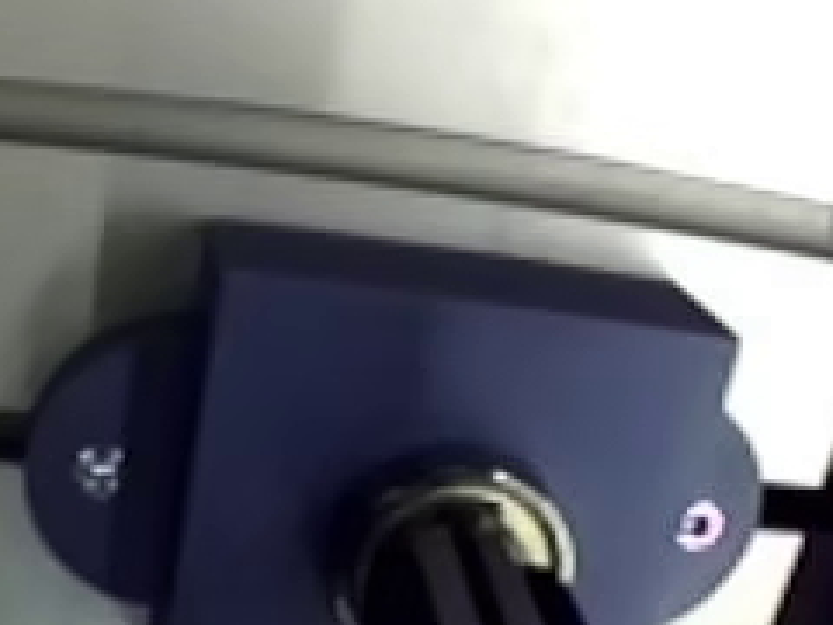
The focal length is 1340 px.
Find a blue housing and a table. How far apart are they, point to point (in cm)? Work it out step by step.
Blue housing: pixel (268, 432), depth ≈ 17.7 cm
Table: pixel (144, 1), depth ≈ 17.5 cm
Offset across the image ≈ 6.1 cm
Depth offset = 17.7 − 17.5 = 0.2 cm
Straight-line distance = √(offset across the image² + depth offset²) = √(6.1² + 0.2²) = 6.1 cm
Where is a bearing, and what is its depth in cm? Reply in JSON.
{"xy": [525, 512], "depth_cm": 17.6}
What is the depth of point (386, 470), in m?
0.180
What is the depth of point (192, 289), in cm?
19.5
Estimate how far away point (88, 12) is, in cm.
17.5
